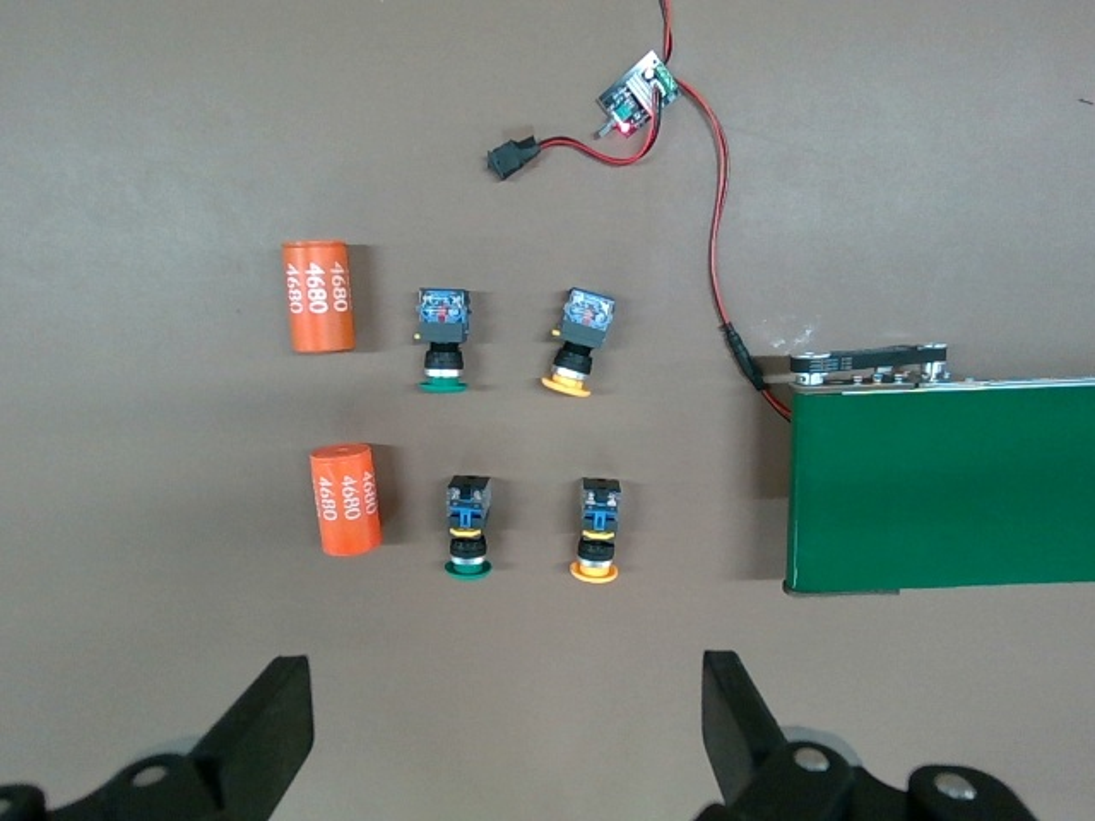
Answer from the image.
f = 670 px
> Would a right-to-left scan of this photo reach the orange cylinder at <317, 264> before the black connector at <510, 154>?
No
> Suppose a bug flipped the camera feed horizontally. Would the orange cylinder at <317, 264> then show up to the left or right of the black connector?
Right
